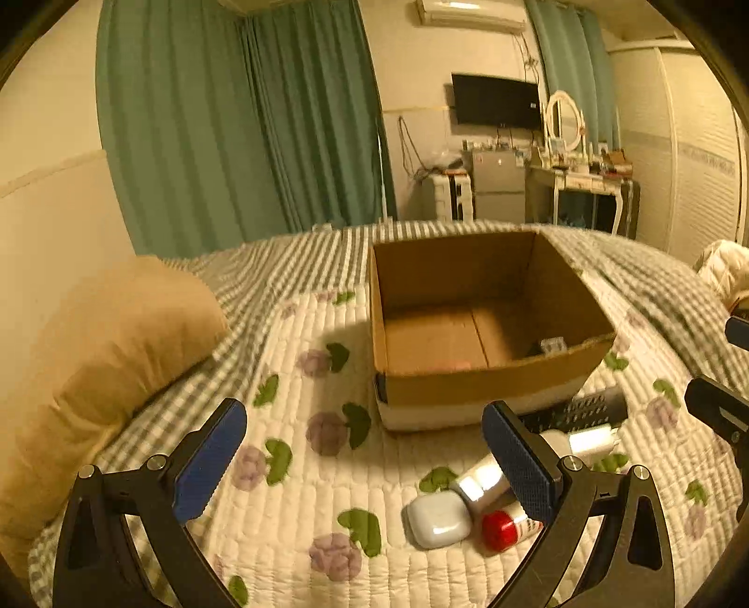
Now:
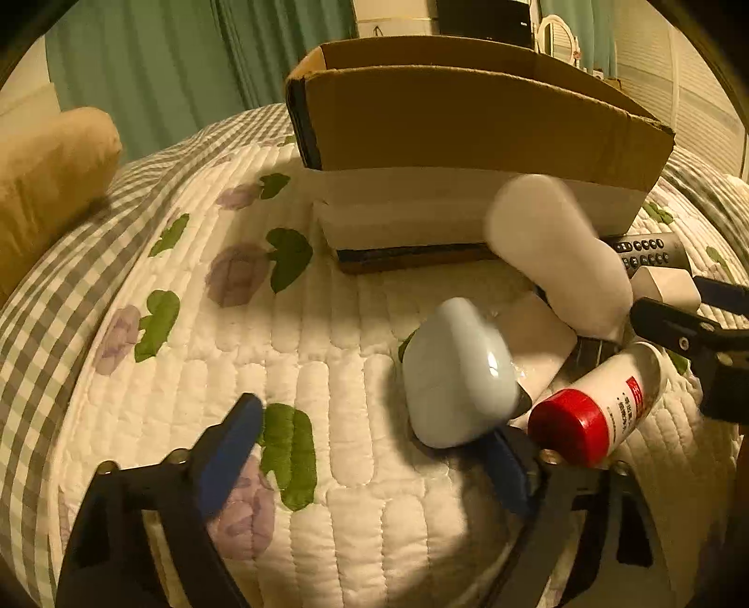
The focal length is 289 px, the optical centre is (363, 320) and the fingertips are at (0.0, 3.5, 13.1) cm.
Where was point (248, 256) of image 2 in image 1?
[333, 422]
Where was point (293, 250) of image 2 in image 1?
[359, 419]
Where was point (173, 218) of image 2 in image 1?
[265, 375]
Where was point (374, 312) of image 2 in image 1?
[406, 461]
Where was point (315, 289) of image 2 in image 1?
[375, 448]
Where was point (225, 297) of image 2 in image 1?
[322, 449]
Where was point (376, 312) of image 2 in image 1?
[407, 461]
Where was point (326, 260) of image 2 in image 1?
[379, 427]
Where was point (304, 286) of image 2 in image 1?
[368, 446]
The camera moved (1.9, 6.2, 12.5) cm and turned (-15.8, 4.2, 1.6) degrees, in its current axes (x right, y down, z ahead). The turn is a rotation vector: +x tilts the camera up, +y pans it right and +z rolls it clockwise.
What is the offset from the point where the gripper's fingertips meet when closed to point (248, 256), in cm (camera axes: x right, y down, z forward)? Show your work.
Same point in image 1: (333, 422)
Lens distortion: too large to triangulate
Estimated depth ≈ 15.8 cm
Right of the camera ≈ -6.7 cm
Down from the camera ≈ -3.8 cm
From the fingertips = (right, down, depth) − fingertips = (-6.7, -3.8, 15.8) − (0.0, 3.5, 13.1) = (-6.7, -7.3, 2.7) cm
If I closed now, would that point be between the fingertips? no
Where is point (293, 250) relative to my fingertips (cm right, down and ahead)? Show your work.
Same point in image 1: (359, 419)
Lens distortion: too large to triangulate
Estimated depth ≈ 16.0 cm
Right of the camera ≈ -4.0 cm
Down from the camera ≈ -4.0 cm
From the fingertips = (right, down, depth) − fingertips = (-4.0, -4.0, 16.0) − (0.0, 3.5, 13.1) = (-4.0, -7.5, 2.9) cm
If I closed now, would that point be between the fingertips? no
